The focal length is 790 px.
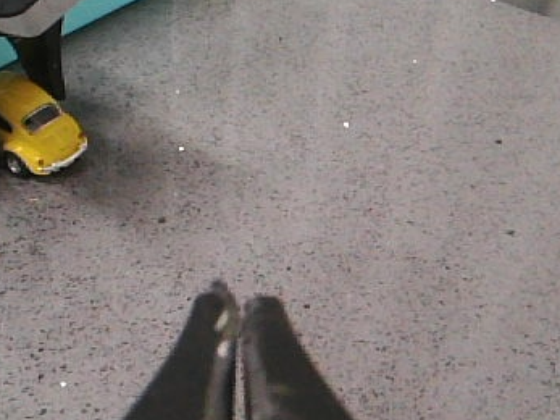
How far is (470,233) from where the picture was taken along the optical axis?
468 mm

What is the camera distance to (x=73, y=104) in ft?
1.707

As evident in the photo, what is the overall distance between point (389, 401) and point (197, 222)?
14.5 centimetres

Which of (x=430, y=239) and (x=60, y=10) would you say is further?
(x=430, y=239)

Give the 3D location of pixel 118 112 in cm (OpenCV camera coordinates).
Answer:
(-10.8, -6.5, 52.0)

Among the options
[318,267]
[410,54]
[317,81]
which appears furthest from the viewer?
[410,54]

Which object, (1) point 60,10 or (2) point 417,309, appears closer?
(1) point 60,10

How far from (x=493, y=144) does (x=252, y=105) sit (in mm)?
164

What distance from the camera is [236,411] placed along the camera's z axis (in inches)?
3.66

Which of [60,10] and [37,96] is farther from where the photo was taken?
[37,96]

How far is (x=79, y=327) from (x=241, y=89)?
9.04 inches

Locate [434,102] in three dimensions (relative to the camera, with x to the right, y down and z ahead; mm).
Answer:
(111, -77, 568)

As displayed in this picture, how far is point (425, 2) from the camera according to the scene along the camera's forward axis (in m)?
0.683

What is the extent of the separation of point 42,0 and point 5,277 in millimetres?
143

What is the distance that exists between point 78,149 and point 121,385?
0.515 ft

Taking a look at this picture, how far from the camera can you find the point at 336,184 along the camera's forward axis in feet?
1.601

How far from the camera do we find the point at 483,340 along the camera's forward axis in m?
0.411

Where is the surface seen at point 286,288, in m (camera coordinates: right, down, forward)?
(0.003, 0.041, 0.422)

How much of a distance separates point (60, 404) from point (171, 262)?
0.323 feet

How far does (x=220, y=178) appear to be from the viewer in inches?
18.95

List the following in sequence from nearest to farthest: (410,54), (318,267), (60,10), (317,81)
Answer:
(60,10), (318,267), (317,81), (410,54)

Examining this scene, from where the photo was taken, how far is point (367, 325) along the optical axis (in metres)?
0.410

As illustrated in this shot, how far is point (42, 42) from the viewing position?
0.447 metres
